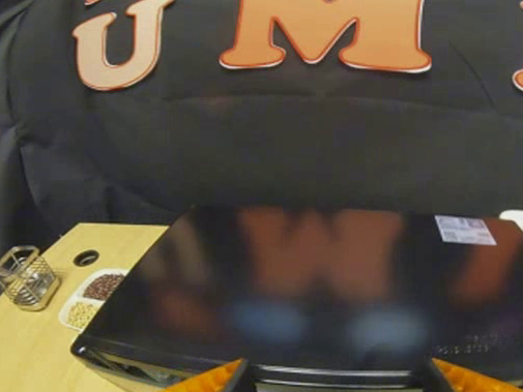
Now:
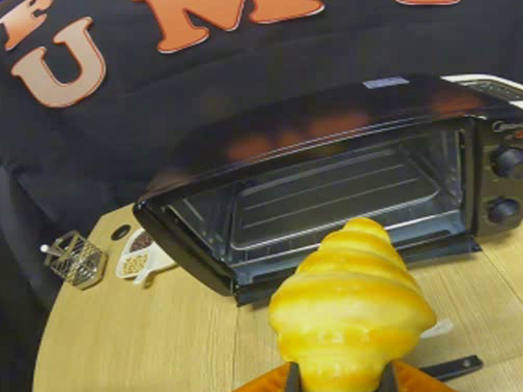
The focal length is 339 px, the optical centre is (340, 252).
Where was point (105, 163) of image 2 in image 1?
[106, 168]
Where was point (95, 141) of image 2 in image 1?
[106, 140]
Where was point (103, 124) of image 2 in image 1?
[120, 126]
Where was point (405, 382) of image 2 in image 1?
moved
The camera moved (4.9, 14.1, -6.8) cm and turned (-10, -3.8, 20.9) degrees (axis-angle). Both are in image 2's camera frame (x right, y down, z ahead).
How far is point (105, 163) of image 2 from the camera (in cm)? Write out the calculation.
Match in image 1: (106, 168)
Lens distortion: too large to triangulate
Estimated depth ≈ 72.6 cm
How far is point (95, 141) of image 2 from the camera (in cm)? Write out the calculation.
Match in image 1: (106, 140)
Lens distortion: too large to triangulate
Estimated depth ≈ 66.6 cm
